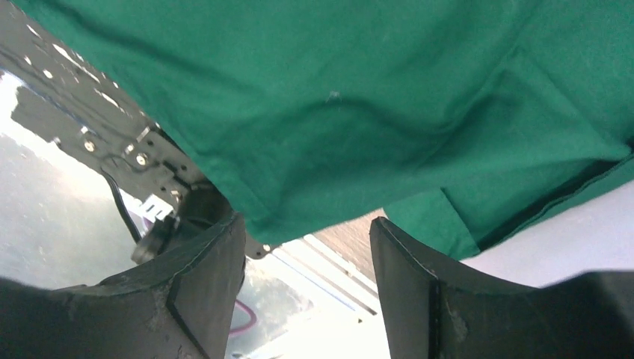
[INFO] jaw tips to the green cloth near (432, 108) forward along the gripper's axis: 0.17 metres
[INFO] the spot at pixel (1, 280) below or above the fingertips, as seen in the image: Below
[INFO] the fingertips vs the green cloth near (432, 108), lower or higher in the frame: Lower
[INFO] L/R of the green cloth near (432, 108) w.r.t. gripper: Right
